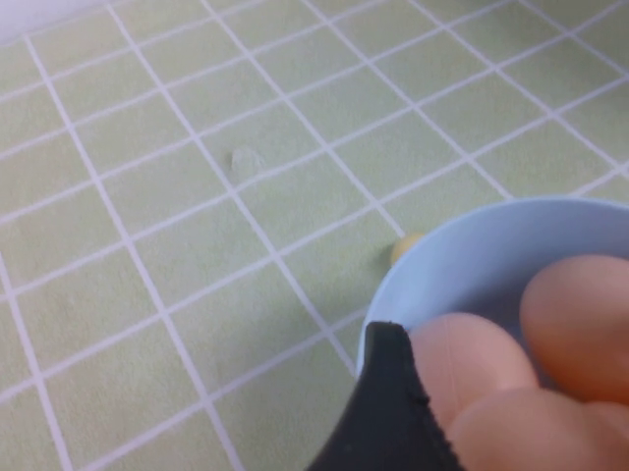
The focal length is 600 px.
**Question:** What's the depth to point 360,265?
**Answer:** 22.1cm.

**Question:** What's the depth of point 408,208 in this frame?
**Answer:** 23.7cm.

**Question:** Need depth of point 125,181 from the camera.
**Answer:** 25.7cm.

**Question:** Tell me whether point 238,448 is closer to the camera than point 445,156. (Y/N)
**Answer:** Y.

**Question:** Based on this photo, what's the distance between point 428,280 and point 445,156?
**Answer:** 9.2cm.

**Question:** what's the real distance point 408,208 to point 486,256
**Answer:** 5.8cm.

